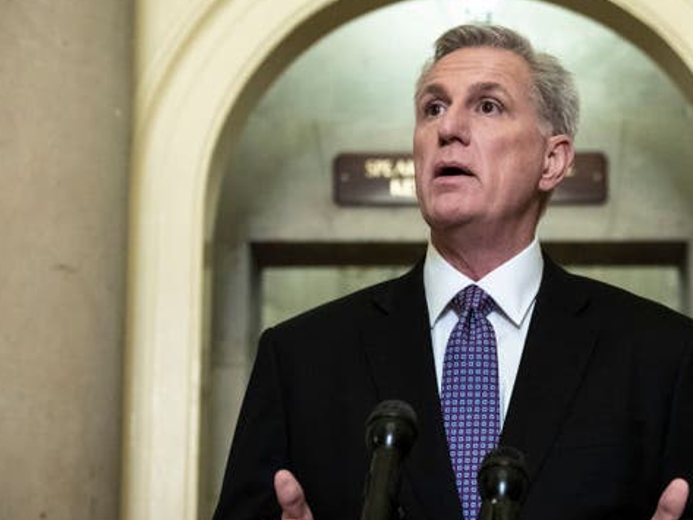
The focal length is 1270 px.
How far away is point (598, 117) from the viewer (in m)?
5.93

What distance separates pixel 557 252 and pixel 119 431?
3017mm

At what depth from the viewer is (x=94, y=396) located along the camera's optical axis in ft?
11.3

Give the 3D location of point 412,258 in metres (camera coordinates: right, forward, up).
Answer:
(0.32, 6.24, 0.01)

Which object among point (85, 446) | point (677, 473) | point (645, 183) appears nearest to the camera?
point (677, 473)

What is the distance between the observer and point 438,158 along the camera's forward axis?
225 cm

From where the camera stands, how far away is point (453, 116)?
2276mm

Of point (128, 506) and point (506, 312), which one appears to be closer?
point (506, 312)

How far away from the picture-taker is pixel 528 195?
2282mm

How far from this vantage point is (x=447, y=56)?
2.39 metres

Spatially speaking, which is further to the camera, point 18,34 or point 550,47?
point 550,47

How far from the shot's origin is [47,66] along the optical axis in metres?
3.54

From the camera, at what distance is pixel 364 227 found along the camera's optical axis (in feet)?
19.5

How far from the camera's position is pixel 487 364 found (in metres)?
2.11

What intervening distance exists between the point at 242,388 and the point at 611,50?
2.36 m

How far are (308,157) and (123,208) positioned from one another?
2419 mm

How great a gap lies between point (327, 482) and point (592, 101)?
13.8 ft

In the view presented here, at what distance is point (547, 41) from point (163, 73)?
2.70 meters

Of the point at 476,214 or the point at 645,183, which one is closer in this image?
the point at 476,214

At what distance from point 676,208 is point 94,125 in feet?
10.3

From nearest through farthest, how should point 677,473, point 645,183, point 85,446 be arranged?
point 677,473 → point 85,446 → point 645,183

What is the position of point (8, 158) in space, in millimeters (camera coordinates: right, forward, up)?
(-885, 3454, 265)

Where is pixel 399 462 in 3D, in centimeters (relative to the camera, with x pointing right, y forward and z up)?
(6, 148, -24)
